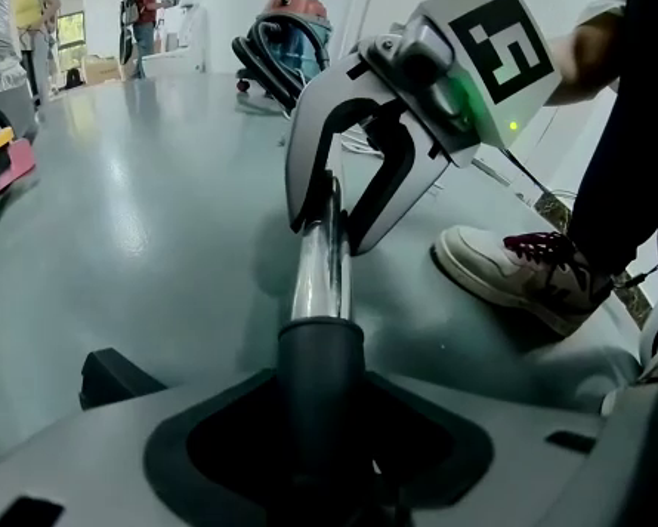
Q: Report the depth value at the spot at (x=499, y=421). (in centimetres)
A: That's 4.4 centimetres.
Q: Please identify which of the spot at (x=337, y=239) and the spot at (x=274, y=225) is nearest the camera.
A: The spot at (x=337, y=239), it seems.
Q: Find which of the spot at (x=500, y=249) and the spot at (x=212, y=356) lies farther from the camera.
A: The spot at (x=500, y=249) is the more distant one.
Q: When you look at this photo, can you tell me which of the two, the spot at (x=119, y=351) or the spot at (x=158, y=225), is positioned farther away from the camera that took it?
A: Farther: the spot at (x=158, y=225)
